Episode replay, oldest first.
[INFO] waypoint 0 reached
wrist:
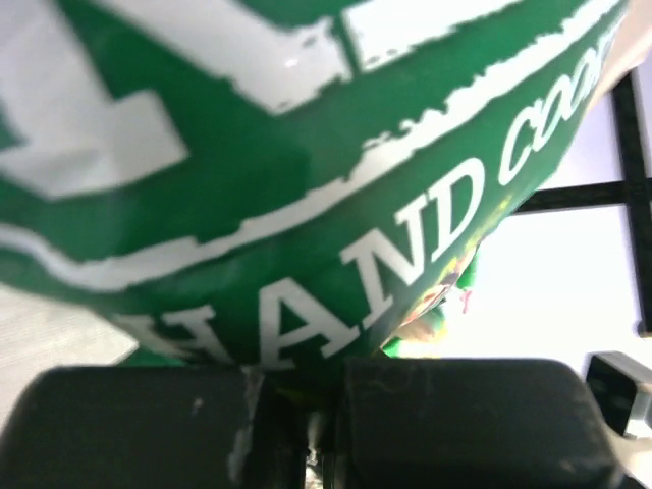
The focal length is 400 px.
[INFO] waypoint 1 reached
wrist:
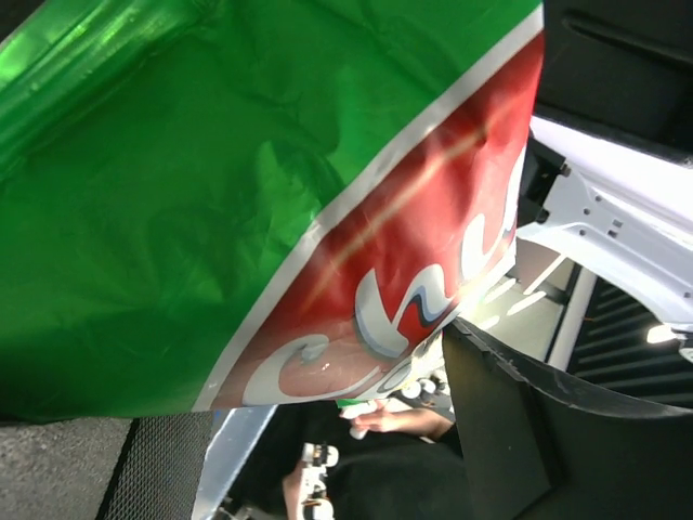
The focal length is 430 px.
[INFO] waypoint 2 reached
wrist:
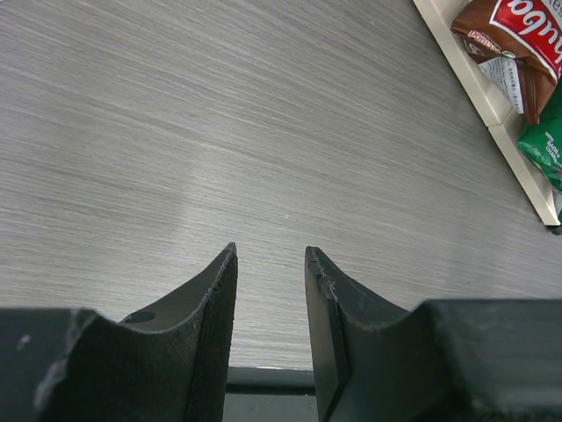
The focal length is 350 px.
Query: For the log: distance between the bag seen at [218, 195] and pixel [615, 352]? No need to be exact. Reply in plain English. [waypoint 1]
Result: The direct distance between the bag seen at [218, 195] and pixel [615, 352] works out to 260cm.
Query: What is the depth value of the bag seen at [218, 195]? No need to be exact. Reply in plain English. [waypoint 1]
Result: The distance between the lens and the bag seen at [218, 195] is 6cm.
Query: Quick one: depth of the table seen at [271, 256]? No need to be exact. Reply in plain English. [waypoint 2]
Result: The camera depth at the table seen at [271, 256] is 39cm.
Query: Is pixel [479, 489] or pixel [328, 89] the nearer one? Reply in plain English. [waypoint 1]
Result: Checking pixel [479, 489] against pixel [328, 89], the one with less depth is pixel [328, 89].
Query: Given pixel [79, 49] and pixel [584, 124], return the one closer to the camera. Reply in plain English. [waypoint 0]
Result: When pixel [79, 49] and pixel [584, 124] are compared by distance to the camera, the closer is pixel [79, 49].
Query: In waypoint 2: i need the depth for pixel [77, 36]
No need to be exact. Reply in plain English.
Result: The z-distance from the camera to pixel [77, 36] is 30cm.
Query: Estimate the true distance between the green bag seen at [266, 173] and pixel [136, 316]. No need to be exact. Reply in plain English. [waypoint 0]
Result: Measured point to point, the green bag seen at [266, 173] and pixel [136, 316] are 3cm apart.
